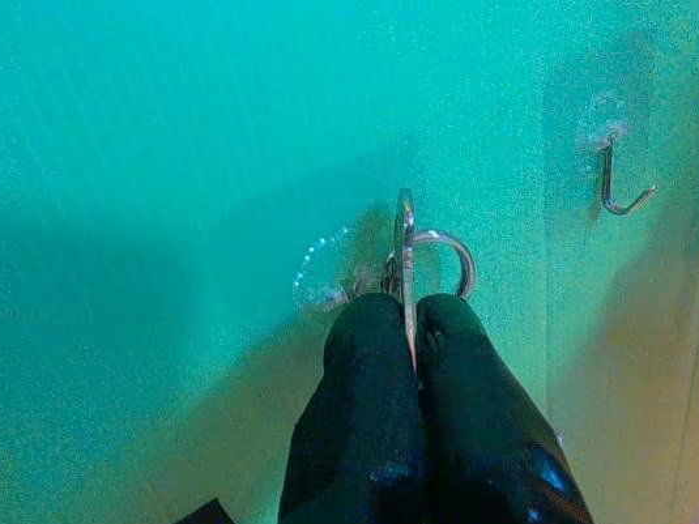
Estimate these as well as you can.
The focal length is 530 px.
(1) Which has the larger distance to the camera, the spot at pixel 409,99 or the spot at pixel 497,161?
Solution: The spot at pixel 497,161
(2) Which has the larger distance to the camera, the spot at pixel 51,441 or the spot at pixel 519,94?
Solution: The spot at pixel 519,94
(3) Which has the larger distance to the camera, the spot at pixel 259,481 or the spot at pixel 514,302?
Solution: The spot at pixel 514,302
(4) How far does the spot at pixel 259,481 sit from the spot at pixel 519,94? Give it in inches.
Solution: 4.2 in
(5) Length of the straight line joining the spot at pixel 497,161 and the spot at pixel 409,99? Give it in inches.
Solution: 1.2 in
